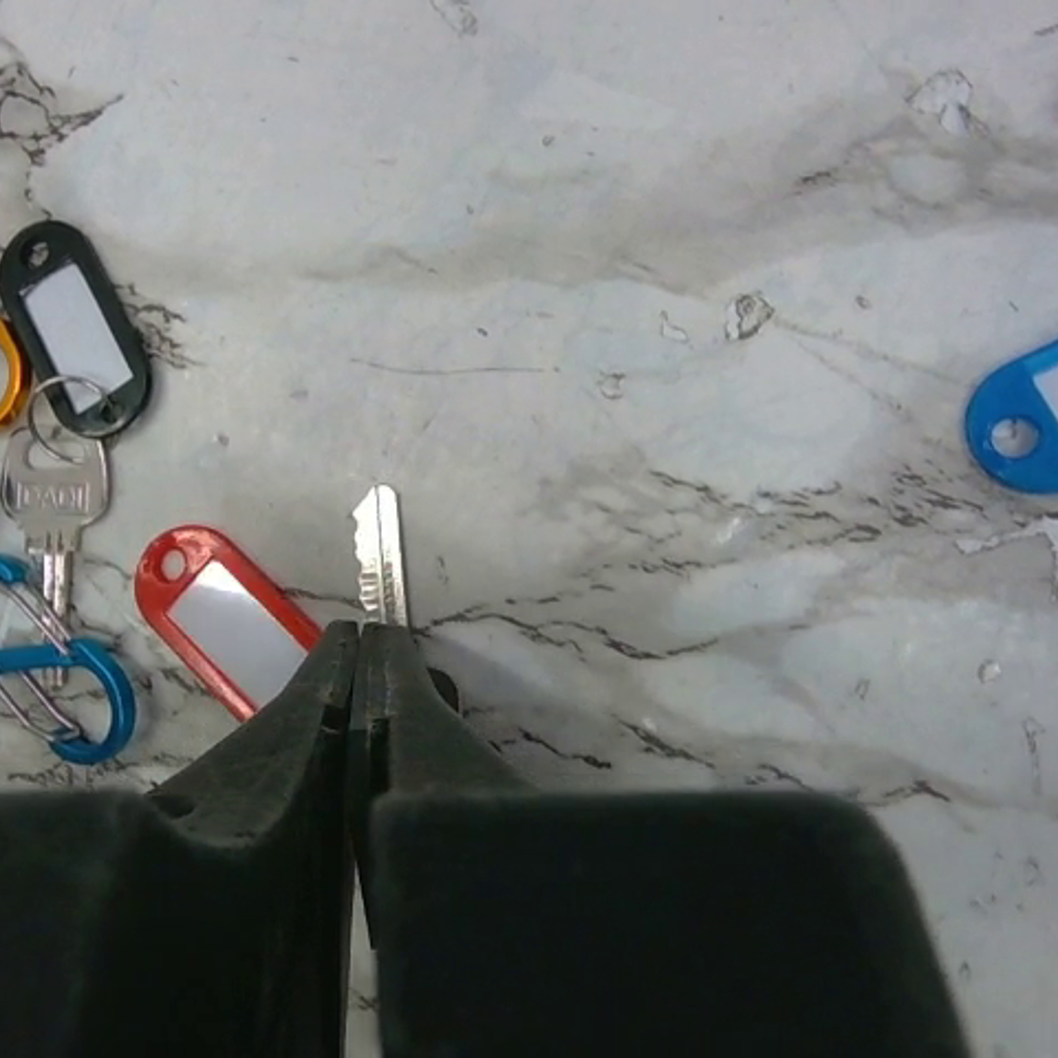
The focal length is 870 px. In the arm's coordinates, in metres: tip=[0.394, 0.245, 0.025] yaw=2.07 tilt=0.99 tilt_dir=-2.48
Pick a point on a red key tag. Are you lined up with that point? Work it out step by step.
Red key tag: at (206, 596)
Going straight down, the gripper lands at: (377, 637)
Offset right in the image ≈ -0.033 m
Offset up in the image ≈ 0.008 m
Image right, in the arm's axes = (cos(yaw), sin(yaw)) = (cos(2.07), sin(2.07)) = (-0.479, 0.878)
Image up, in the arm's axes = (-sin(yaw), cos(yaw)) = (-0.878, -0.479)
Move = offset right × image right + offset up × image up = -0.033 × (-0.479, 0.878) + 0.008 × (-0.878, -0.479) = (0.009, -0.033) m
New position = tip + move = (0.394, 0.245) + (0.009, -0.033) = (0.403, 0.212) m
Length of the move = √(0.009² + (-0.033)²) = 0.034 m
Lined up (within 0.02 m)? 0.034 ≥ 0.02, so no
